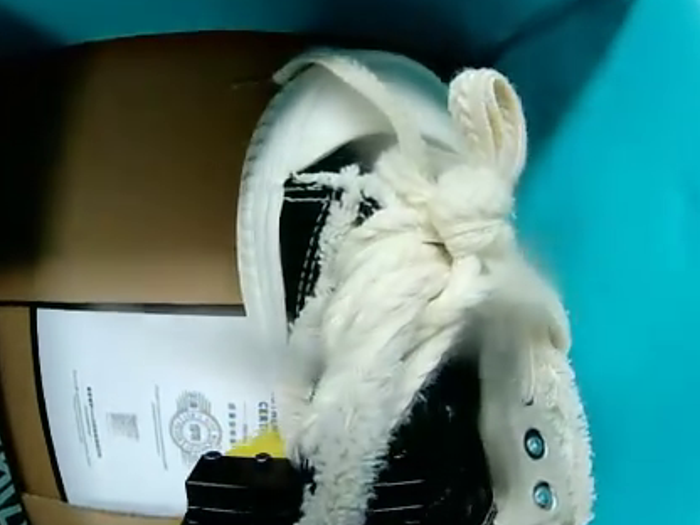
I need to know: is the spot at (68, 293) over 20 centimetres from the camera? no
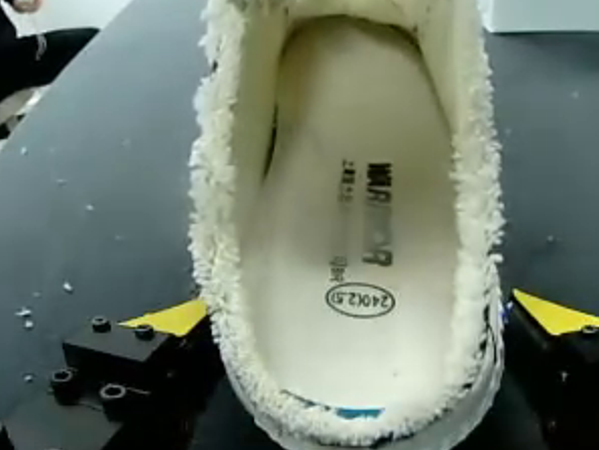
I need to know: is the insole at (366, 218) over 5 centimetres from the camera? yes
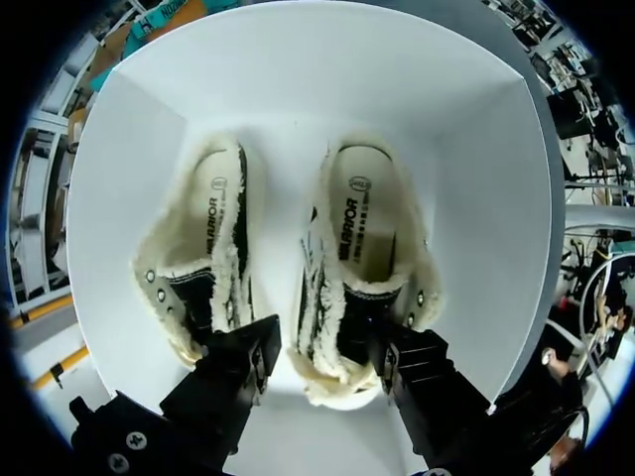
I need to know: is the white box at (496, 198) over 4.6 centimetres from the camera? yes
